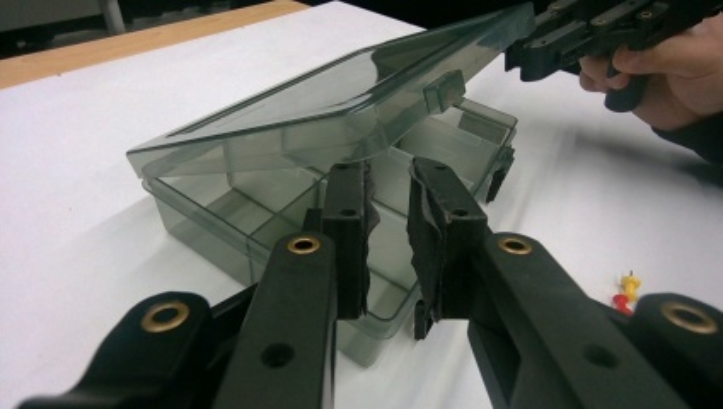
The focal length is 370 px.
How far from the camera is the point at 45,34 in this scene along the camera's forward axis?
5.255 ft

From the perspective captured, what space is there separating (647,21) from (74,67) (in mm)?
454

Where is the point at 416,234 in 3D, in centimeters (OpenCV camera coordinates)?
(1.5, 0.8, 9.8)

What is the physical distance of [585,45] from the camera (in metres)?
0.22

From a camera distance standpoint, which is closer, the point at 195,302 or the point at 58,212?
the point at 195,302

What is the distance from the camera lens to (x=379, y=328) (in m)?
0.13

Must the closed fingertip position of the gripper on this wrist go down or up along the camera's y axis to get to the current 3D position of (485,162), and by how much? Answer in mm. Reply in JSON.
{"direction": "up", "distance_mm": 28}

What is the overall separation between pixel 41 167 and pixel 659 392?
0.28 metres

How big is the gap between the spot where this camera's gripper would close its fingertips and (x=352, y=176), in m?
0.02

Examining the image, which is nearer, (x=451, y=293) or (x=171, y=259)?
(x=451, y=293)

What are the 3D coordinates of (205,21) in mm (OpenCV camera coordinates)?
(-202, -237, 476)

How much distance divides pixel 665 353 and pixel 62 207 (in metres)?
0.25

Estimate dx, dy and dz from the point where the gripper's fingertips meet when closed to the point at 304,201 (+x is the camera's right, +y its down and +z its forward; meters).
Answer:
(-0.036, -0.003, 0.061)

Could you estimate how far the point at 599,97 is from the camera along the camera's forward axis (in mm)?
443

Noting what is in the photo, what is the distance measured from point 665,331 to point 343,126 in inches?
3.17

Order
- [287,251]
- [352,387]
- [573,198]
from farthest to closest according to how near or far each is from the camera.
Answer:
[573,198] > [352,387] > [287,251]

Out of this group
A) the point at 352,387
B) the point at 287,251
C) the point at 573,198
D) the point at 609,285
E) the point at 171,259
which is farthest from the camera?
the point at 573,198

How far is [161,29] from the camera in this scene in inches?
17.32

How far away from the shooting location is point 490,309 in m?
0.07

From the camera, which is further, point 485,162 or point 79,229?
point 485,162

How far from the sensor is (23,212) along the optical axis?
0.624 ft

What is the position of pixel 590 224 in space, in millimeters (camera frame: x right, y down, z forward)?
(156, 13, 250)

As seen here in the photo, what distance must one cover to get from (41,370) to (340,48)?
0.40m

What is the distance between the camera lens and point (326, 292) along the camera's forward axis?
61 mm

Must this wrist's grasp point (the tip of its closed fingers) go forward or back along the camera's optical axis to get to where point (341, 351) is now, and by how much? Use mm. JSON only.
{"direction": "forward", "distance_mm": 46}

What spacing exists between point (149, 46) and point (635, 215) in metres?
0.48

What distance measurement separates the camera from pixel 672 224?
0.868 ft
